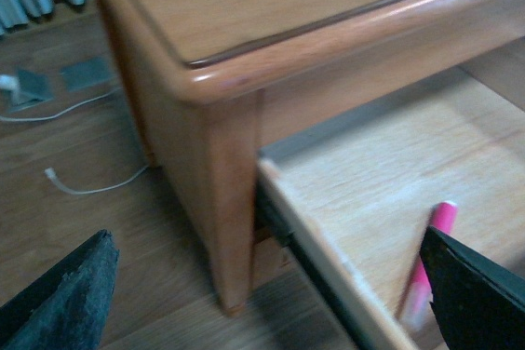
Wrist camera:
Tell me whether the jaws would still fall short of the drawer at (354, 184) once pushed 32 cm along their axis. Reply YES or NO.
NO
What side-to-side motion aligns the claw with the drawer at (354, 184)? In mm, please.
right 125 mm
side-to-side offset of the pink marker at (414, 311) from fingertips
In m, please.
right 0.144 m
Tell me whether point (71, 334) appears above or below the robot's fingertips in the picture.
below
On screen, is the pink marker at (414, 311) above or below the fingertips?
below
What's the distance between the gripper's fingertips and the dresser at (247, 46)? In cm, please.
about 13.4 cm
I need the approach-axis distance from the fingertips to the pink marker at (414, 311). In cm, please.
about 12.5 cm
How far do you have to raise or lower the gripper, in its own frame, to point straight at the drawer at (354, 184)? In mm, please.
down 136 mm
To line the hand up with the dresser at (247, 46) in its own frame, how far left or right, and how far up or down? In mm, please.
right 2 mm, up 28 mm
